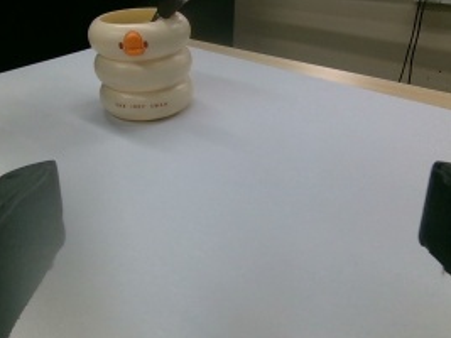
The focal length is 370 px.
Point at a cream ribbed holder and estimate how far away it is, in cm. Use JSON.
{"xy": [141, 63], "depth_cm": 34.6}
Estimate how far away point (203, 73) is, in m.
0.497
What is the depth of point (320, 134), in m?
0.343
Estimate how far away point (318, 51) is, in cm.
157.6
